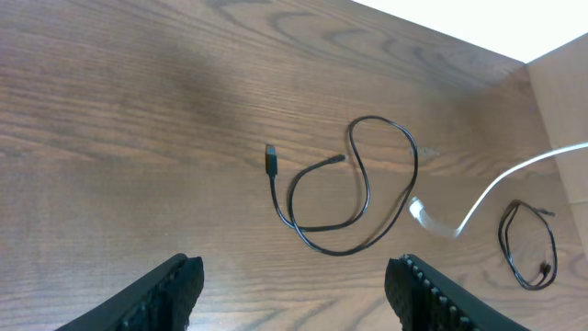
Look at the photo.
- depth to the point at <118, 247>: 12 in
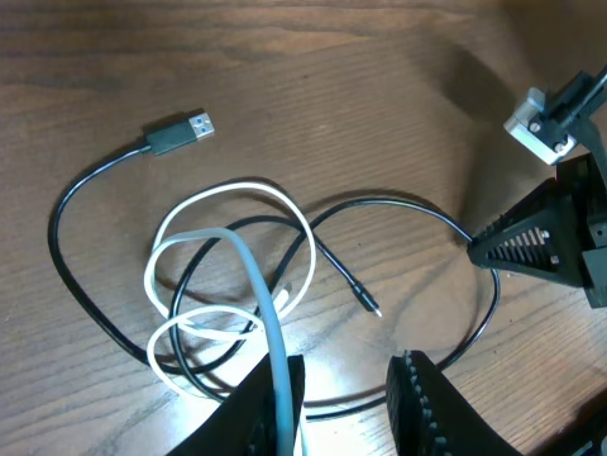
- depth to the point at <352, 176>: 12 in
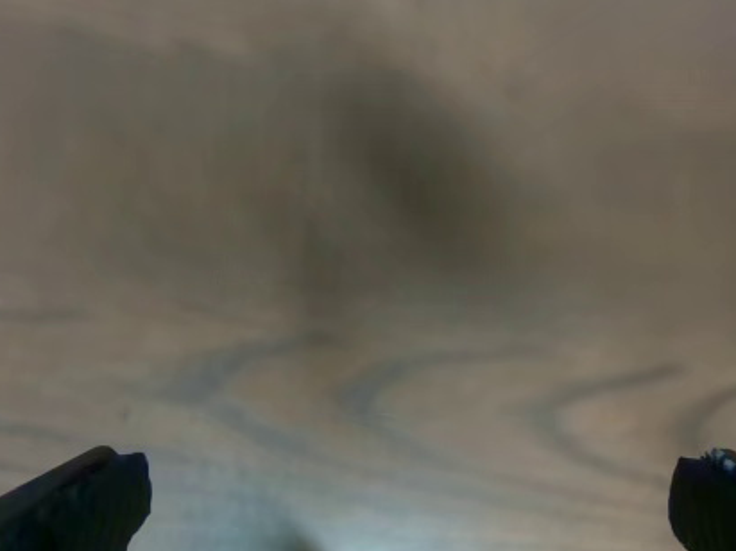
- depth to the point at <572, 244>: 15 in
